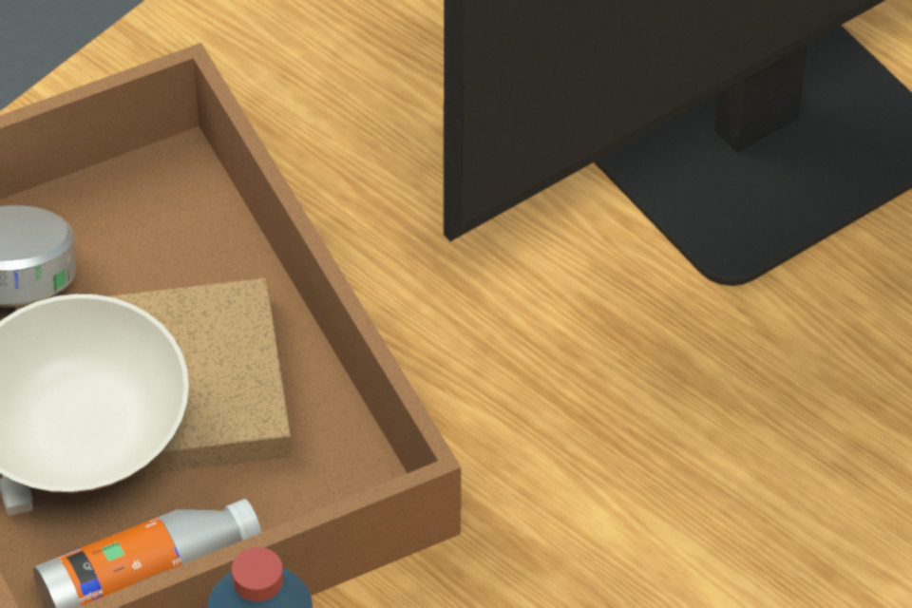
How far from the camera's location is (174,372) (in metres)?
2.293

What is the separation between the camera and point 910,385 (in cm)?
237.1

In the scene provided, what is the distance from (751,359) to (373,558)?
0.994 ft

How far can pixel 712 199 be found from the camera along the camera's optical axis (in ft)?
8.054

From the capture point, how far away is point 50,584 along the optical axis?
220.8 centimetres

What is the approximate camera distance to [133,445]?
229.4 centimetres

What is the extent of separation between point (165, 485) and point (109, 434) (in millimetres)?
51

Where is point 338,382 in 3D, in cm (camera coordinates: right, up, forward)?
(-7.8, -5.2, 236.6)

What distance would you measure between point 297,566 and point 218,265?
0.279 metres

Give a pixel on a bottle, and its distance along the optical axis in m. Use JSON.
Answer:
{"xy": [141, 553], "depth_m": 2.223}

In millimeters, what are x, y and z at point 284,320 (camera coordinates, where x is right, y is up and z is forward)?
(-116, -11, 2397)

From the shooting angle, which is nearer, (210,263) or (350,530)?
(350,530)

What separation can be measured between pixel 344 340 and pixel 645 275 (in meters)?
0.222

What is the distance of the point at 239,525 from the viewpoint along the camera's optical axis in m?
2.250

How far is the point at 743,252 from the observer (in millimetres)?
2427

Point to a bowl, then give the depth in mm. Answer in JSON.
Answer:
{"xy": [85, 392], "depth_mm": 2318}

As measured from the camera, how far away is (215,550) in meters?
2.240
